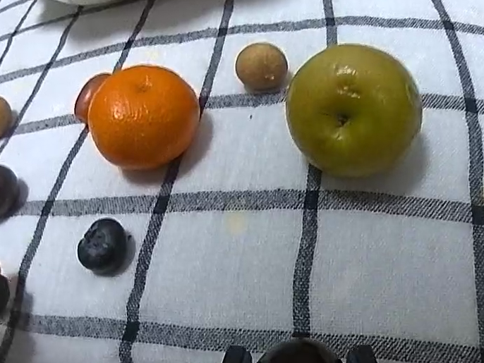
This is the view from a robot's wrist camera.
> Quick one: tapping the blueberry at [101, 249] to move it farther from the green apple. left or right side, as seen in the image?
Right
> On a slide of this picture viewed from its printed side, which way from the blueberry is the green apple, left or right?
Right
> Moving the orange at [144, 113] which way, left or right, would make it less off-centre in the picture?
Right
> Which would take more copies to span the length of a table: the blueberry or the orange at [144, 113]?
The blueberry
> Which half of the photo, left or right, would you crop off to keep the orange at [144, 113]?
Right
> If a list named the blueberry as the compact one and the orange at [144, 113] as the bulky one, would the list contain an error?
No
